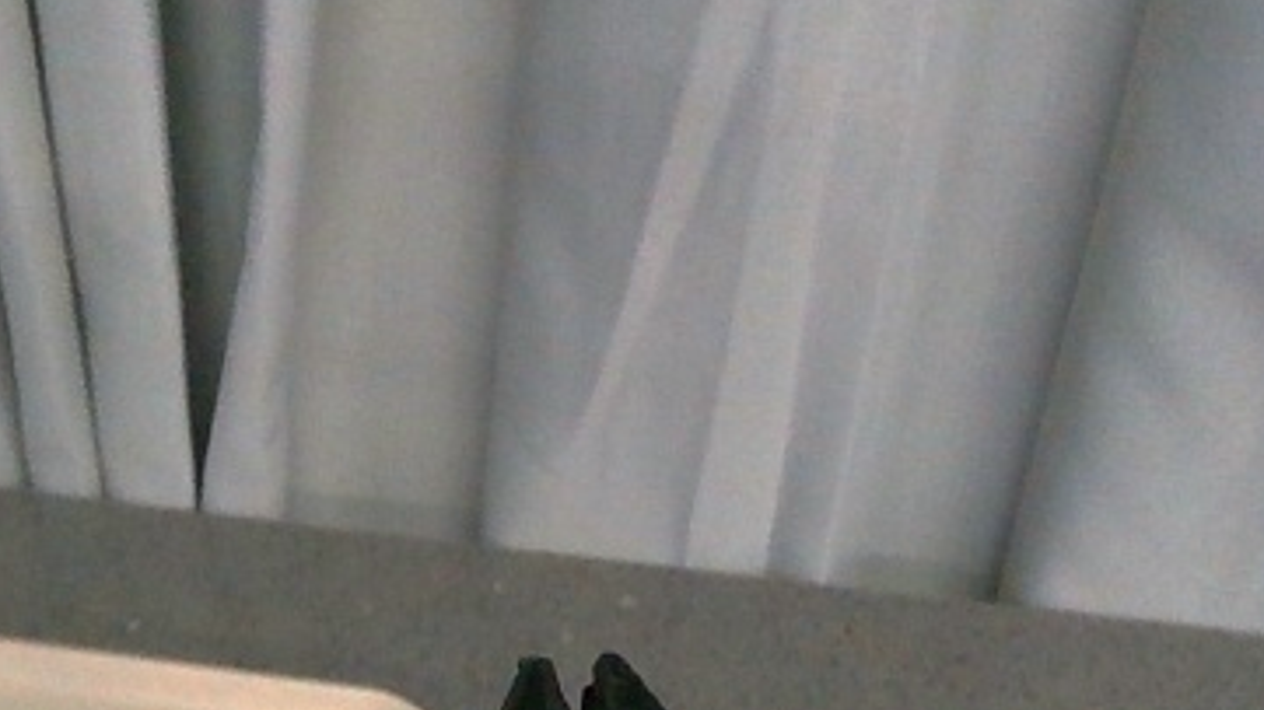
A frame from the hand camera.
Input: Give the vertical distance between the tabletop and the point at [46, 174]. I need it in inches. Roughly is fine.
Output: 6
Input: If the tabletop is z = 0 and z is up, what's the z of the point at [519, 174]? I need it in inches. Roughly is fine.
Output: 6
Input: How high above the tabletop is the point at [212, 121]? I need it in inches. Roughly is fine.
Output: 6
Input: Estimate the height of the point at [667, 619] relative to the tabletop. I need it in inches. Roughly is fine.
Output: 0
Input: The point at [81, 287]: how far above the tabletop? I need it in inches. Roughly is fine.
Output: 4
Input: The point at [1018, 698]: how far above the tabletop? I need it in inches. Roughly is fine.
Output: 0
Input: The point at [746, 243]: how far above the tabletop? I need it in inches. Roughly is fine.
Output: 6
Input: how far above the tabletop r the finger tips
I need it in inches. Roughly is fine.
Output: 11
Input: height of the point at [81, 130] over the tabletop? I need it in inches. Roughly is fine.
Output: 6
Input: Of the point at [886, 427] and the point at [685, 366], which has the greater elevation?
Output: point at [685, 366]
